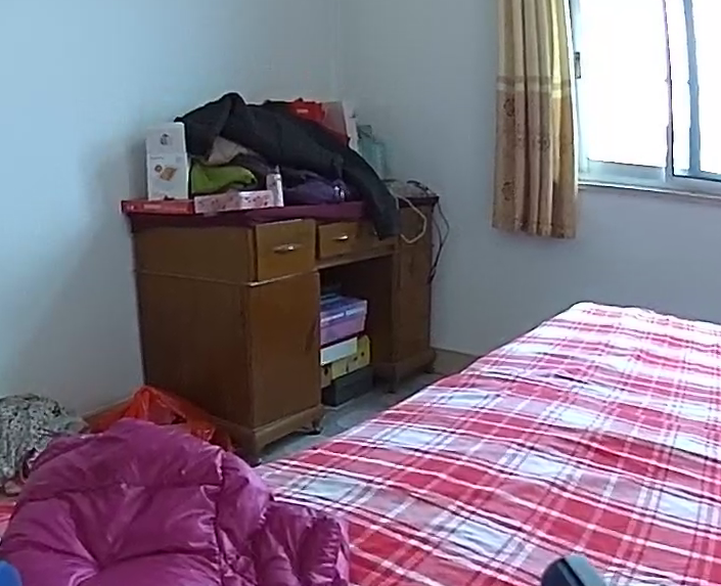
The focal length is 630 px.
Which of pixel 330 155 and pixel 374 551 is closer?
pixel 374 551

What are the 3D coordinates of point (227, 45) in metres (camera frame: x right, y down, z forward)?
(-0.488, -0.978, 2.357)

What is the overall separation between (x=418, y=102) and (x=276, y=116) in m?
0.72

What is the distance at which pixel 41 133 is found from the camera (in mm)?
1811

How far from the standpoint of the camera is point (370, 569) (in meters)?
0.42

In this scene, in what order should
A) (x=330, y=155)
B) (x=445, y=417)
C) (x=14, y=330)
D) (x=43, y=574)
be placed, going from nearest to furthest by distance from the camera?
(x=43, y=574), (x=445, y=417), (x=14, y=330), (x=330, y=155)

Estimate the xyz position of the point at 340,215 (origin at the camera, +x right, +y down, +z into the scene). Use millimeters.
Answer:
(-66, -265, 2192)

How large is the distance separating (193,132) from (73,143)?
1.318 feet

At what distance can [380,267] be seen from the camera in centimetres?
249.9

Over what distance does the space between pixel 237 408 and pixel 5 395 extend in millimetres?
753

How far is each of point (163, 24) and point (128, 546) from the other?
86.23 inches

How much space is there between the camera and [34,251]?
1.84 metres

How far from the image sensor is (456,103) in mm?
2582

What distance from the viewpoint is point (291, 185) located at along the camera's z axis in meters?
2.10

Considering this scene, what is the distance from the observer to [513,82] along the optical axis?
7.698ft

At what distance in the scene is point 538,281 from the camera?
2.50 meters

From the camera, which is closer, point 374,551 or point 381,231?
point 374,551

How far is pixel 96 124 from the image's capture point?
196.1 cm

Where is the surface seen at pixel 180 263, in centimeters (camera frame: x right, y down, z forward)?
(-58.4, -10.4, 205.7)

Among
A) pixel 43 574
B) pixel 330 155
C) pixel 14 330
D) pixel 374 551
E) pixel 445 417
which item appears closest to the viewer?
pixel 43 574

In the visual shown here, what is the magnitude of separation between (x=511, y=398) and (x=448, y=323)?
1991mm

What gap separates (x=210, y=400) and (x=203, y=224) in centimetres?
57.8

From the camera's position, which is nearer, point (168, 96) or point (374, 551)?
point (374, 551)
